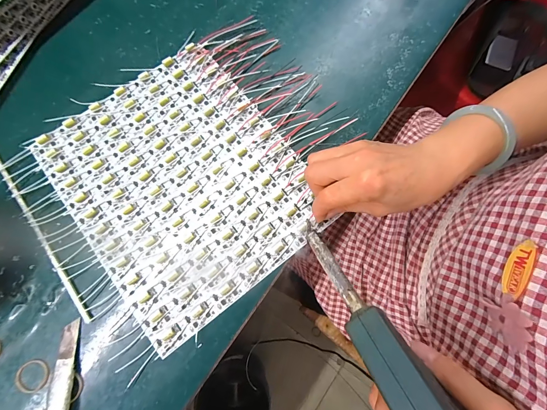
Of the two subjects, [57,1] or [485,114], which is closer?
[485,114]

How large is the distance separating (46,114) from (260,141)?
25.8 centimetres

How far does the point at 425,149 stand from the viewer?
0.819 ft

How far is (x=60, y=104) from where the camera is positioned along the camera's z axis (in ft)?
1.084

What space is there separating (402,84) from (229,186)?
0.820 ft

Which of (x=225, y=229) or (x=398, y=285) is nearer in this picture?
(x=225, y=229)

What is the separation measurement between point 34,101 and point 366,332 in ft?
1.433

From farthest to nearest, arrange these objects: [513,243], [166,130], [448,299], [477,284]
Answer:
1. [166,130]
2. [448,299]
3. [477,284]
4. [513,243]

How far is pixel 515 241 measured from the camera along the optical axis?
0.204 metres

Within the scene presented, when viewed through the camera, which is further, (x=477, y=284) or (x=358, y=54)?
(x=358, y=54)

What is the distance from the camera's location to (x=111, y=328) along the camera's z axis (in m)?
0.274

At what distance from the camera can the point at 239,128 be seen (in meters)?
0.325

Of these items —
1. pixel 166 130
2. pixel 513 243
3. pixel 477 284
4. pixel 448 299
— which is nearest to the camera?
pixel 513 243

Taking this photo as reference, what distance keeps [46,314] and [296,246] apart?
267mm

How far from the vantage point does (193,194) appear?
0.308 metres

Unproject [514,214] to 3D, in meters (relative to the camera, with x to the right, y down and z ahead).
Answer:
(0.189, 0.007, 0.214)

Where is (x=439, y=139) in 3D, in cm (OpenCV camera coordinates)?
(15.5, -6.1, 25.4)

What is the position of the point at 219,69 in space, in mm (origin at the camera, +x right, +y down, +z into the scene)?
(-68, -170, 343)

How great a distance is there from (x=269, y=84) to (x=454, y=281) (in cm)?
29.8

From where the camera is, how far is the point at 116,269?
11.35 inches

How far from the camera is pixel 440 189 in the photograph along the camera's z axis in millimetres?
236

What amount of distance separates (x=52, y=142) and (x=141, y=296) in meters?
0.213

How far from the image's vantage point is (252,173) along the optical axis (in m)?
0.314
